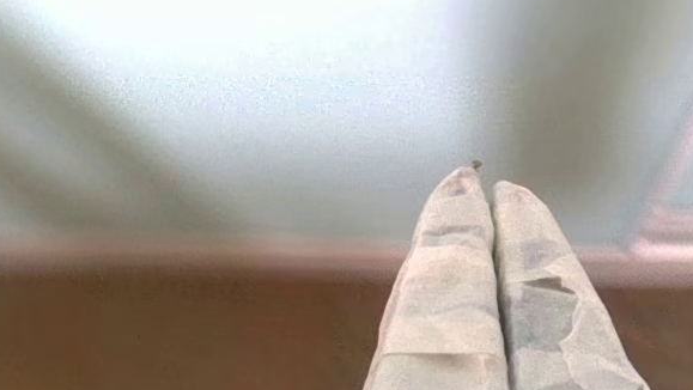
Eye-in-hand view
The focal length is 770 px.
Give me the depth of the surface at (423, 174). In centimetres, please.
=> 64.5 centimetres, roughly.
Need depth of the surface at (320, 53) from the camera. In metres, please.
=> It's about 0.488 metres away.
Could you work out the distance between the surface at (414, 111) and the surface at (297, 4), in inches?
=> The distance is about 5.4 inches.
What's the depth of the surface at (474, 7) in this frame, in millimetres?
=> Looks like 427 millimetres.
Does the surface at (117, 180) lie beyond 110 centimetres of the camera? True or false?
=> False.
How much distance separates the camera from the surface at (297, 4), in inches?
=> The camera is 17.4 inches from the surface at (297, 4).
